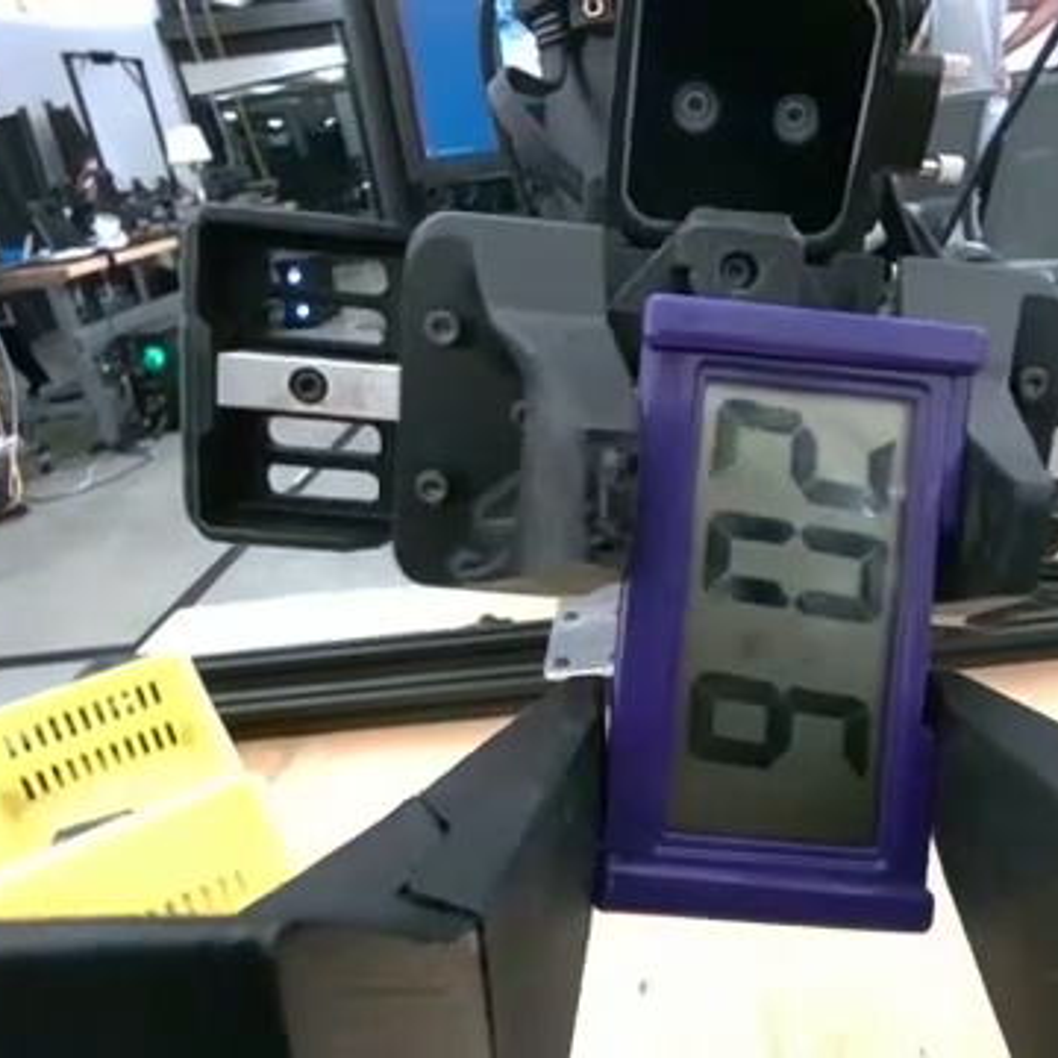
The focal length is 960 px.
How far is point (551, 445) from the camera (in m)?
0.101
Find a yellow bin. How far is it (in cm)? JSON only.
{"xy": [110, 745], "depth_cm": 50.5}
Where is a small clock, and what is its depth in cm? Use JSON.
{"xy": [800, 401], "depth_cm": 10.0}
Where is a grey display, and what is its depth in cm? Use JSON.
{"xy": [794, 568], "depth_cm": 10.1}
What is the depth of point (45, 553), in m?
3.243
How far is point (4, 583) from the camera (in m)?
3.041
